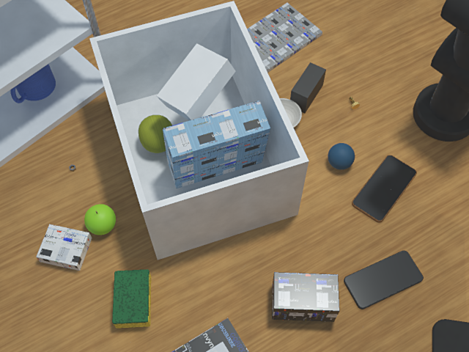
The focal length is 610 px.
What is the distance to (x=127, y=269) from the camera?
1.205 meters

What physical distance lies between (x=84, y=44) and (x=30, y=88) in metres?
0.207

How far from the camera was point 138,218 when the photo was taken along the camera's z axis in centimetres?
125.9

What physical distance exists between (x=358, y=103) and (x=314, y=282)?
1.506 feet

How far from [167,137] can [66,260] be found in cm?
31.3

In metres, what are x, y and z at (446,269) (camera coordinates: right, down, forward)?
(0.417, 0.183, 1.202)

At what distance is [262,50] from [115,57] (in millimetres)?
372

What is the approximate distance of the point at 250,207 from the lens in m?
1.153

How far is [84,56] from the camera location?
1.464 metres

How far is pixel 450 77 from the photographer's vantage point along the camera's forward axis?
3.968 ft

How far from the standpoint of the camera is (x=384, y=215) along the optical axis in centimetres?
125.0

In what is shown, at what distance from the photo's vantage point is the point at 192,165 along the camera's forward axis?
1194 mm

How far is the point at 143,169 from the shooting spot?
4.301 ft

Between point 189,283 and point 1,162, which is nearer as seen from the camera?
point 189,283

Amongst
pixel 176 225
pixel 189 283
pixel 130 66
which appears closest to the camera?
pixel 176 225

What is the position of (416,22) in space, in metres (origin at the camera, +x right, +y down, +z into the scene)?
(0.449, -0.379, 1.510)

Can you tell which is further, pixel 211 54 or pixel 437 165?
pixel 437 165
